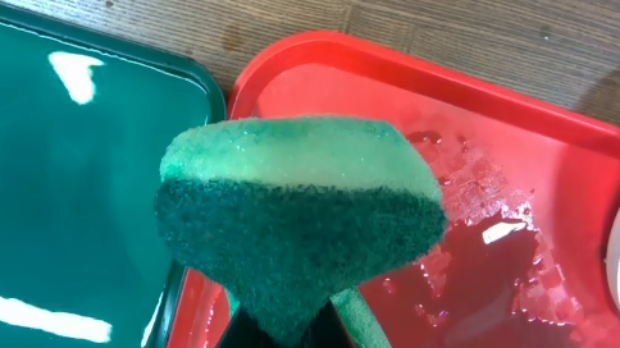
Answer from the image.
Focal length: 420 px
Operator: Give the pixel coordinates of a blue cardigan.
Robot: I can't see the blue cardigan here.
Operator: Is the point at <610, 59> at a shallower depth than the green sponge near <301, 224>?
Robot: nope
